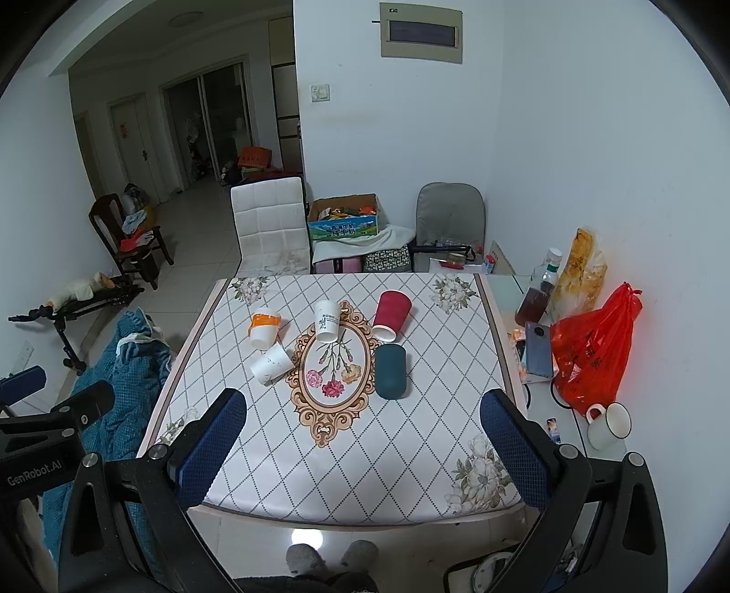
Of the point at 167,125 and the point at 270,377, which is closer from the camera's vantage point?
the point at 270,377

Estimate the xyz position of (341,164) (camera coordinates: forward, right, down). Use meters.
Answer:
(1.364, -0.121, -0.777)

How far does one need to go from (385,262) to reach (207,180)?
186.37 inches

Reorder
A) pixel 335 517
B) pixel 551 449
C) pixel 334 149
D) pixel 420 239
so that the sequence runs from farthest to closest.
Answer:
pixel 420 239 > pixel 334 149 > pixel 335 517 > pixel 551 449

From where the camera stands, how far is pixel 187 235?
9.083ft

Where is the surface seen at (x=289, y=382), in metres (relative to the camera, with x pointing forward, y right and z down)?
(0.636, -0.176, 0.173)

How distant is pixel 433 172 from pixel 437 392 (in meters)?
1.216

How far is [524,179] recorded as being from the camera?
3.158ft

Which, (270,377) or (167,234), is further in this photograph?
(167,234)

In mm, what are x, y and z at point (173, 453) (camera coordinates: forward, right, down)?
(63, -58, 44)

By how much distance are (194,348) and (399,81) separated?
1410 mm

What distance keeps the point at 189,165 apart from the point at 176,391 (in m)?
5.315

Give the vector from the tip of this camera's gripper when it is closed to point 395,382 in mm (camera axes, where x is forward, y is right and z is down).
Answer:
(442, 65, 114)

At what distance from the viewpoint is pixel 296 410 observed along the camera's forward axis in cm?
58.5

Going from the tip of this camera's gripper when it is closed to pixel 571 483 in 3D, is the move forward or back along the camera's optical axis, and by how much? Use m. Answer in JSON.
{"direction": "back", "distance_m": 0.080}

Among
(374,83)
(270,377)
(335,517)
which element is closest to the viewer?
(335,517)

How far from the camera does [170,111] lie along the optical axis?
9.938 feet

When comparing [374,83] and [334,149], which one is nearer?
[374,83]

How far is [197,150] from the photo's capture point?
3.995 meters

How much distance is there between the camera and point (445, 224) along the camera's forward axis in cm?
147.3

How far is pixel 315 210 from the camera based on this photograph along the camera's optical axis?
148.9 centimetres

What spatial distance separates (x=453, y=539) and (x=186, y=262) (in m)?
3.003

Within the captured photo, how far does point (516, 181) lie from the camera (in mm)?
1035

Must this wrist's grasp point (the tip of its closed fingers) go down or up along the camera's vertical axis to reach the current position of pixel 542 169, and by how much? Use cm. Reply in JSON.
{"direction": "up", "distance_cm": 57.0}

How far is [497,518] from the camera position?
887mm

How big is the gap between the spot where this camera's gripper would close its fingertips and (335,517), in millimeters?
456

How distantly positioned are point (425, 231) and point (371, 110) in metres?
0.733
